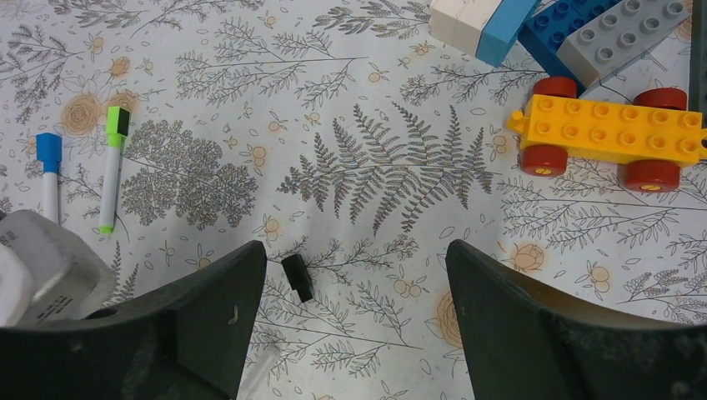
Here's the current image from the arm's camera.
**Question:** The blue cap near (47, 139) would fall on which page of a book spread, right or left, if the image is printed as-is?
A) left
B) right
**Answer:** A

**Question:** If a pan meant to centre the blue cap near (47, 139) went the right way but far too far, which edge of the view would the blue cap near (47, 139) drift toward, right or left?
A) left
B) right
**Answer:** B

